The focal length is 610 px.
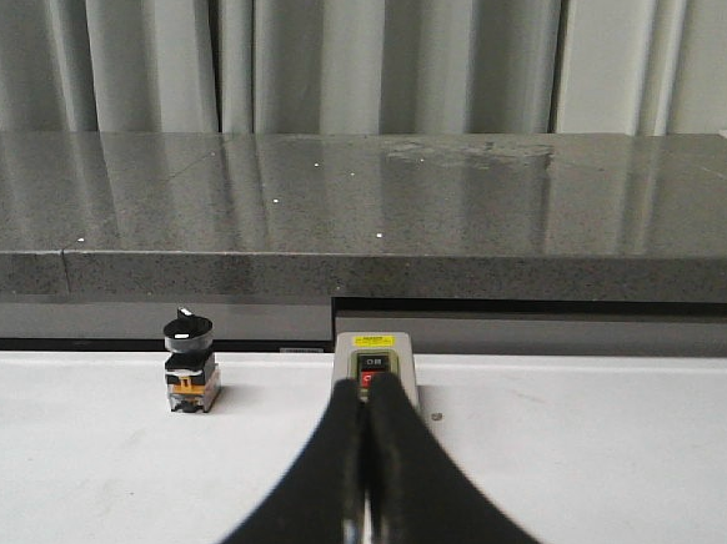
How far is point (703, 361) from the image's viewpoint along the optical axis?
1.757ft

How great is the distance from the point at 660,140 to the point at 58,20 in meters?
1.033

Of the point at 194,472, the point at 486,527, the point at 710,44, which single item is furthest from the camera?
the point at 710,44

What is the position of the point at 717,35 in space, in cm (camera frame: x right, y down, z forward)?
(58.4, -39.1, 101.5)

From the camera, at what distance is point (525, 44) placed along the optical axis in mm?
1069

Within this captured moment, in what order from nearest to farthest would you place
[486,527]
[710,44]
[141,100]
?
[486,527] → [710,44] → [141,100]

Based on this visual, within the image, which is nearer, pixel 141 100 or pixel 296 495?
pixel 296 495

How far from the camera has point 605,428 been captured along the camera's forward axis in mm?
447

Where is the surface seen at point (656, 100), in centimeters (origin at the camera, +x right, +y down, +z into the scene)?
(50.3, -29.5, 105.9)

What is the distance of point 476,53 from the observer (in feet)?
3.522

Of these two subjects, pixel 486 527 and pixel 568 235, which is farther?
pixel 568 235

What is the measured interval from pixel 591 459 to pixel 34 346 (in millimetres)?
471

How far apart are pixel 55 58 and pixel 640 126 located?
104.0 centimetres

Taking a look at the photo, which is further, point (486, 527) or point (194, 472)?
point (194, 472)

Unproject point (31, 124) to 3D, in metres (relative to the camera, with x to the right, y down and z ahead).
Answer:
(-0.617, -0.276, 1.145)

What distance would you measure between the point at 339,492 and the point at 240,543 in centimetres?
1.4

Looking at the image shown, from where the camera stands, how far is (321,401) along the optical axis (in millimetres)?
479

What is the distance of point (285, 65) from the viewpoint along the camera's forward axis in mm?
1085

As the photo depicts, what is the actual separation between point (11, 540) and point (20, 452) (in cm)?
8.4

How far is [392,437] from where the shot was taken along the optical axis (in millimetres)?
89

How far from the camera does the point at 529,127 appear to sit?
3.654 feet

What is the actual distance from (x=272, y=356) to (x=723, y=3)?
3.117ft

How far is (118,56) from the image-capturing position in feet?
3.536
